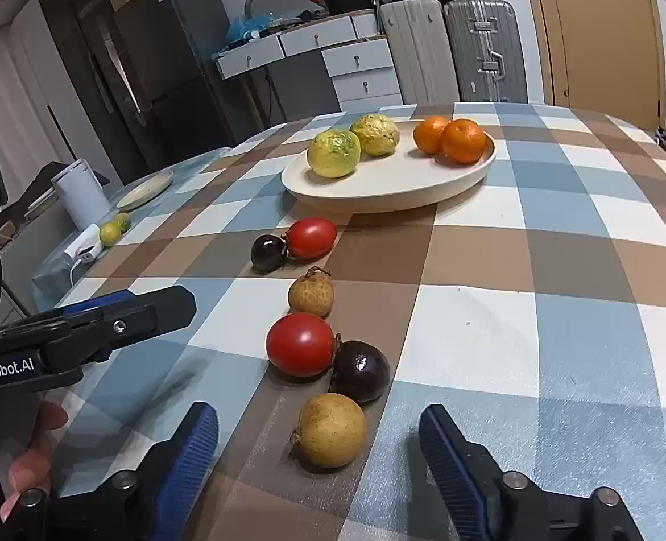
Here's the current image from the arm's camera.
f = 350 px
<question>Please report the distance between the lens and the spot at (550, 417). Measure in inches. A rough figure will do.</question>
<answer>About 4 inches.</answer>
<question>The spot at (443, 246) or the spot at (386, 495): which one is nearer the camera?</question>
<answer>Pretty sure it's the spot at (386, 495).</answer>
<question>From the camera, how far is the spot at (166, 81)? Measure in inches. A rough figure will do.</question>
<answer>Approximately 74 inches.</answer>
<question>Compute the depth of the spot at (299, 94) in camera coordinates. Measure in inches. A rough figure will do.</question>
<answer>I'd estimate 88 inches.</answer>
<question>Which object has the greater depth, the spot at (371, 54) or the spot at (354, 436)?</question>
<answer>My answer is the spot at (371, 54).</answer>
